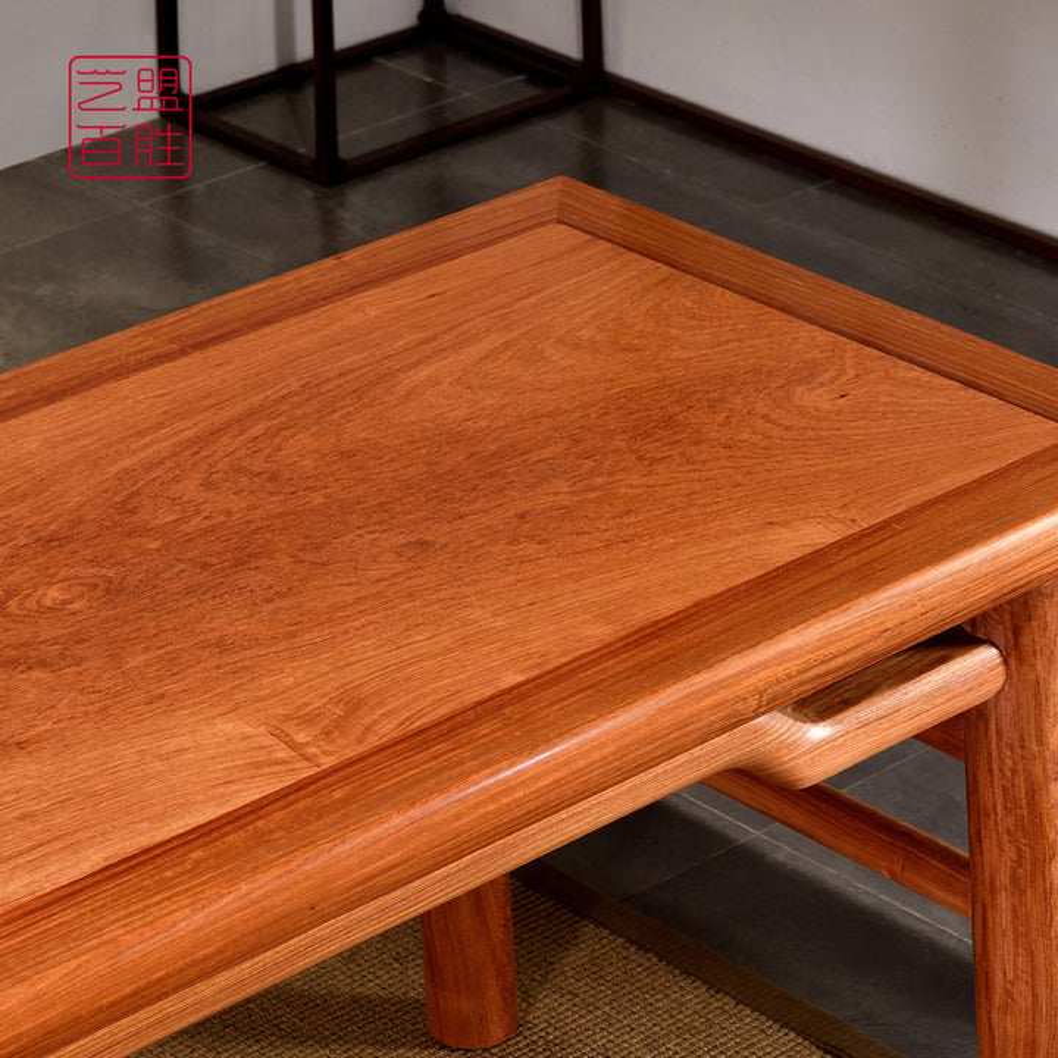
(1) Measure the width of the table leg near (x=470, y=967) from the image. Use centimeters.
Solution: 6.2 centimeters
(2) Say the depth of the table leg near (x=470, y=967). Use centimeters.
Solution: 205.3 centimeters
